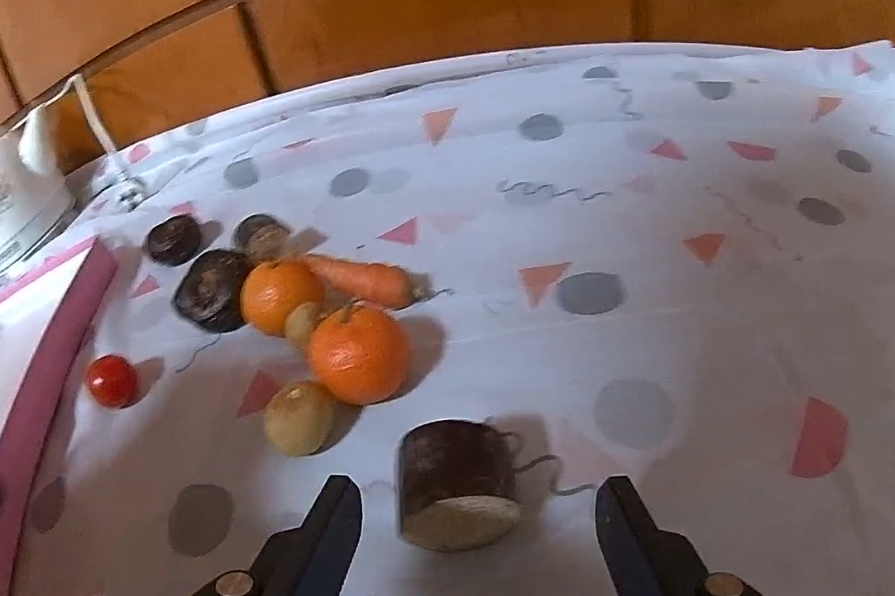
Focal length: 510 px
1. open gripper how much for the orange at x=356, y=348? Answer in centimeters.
For the orange at x=356, y=348, the width is 4.0 cm.
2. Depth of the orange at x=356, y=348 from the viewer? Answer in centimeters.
From where the picture was taken, the orange at x=356, y=348 is about 18.3 cm away.
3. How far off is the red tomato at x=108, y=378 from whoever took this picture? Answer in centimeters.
The red tomato at x=108, y=378 is at a depth of 20.6 cm.
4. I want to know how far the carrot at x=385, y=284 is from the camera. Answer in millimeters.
Along the camera's viewing axis, the carrot at x=385, y=284 is 229 mm out.
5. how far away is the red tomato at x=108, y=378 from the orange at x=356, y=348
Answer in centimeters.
The actual distance between the orange at x=356, y=348 and the red tomato at x=108, y=378 is close to 14.3 cm.
